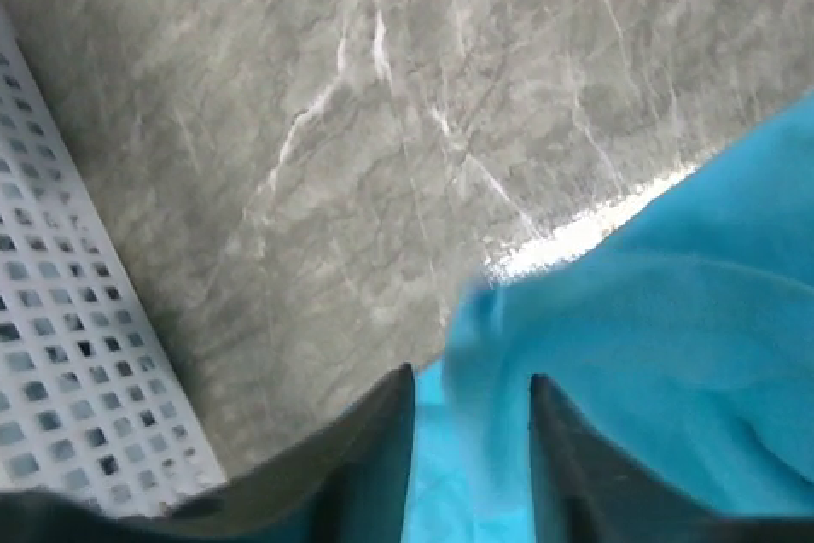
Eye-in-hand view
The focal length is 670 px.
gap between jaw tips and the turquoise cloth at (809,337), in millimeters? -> 87 mm
